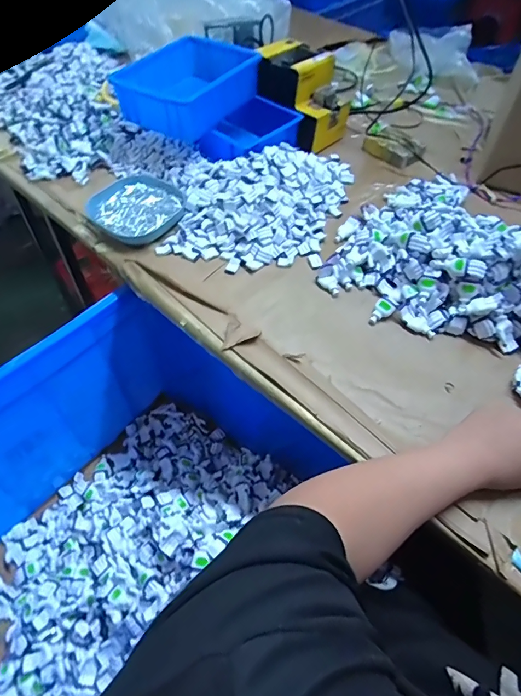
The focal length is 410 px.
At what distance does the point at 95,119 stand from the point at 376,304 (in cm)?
70.2

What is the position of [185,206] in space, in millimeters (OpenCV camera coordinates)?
(-126, -236, 693)

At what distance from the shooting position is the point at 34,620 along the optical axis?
647mm

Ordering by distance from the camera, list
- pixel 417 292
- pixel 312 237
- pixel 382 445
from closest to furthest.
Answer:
pixel 382 445, pixel 417 292, pixel 312 237

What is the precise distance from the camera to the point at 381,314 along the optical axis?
1.891 ft

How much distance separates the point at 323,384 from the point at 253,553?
0.940 feet

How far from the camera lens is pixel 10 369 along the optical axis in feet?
1.905

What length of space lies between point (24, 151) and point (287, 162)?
50.8cm

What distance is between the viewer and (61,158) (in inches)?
30.61

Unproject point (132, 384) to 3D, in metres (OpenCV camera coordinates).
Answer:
(-0.247, 0.070, 0.800)

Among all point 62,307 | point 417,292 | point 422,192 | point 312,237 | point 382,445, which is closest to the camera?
point 382,445

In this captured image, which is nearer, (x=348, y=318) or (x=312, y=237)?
(x=348, y=318)

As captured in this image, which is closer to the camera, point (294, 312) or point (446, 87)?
point (294, 312)

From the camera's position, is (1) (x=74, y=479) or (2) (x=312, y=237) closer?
(2) (x=312, y=237)

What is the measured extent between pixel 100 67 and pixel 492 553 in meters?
1.238

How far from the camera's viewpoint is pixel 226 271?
0.637 metres

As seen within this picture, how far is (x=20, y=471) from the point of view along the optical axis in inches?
29.12

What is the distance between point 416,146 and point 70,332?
2.504 ft

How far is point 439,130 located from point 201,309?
757 millimetres

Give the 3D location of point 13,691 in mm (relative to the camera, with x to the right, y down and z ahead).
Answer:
(-365, 507, 611)

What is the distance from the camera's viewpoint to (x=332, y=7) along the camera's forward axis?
1.711 meters

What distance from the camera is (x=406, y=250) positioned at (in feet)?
1.984

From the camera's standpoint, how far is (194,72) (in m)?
0.878
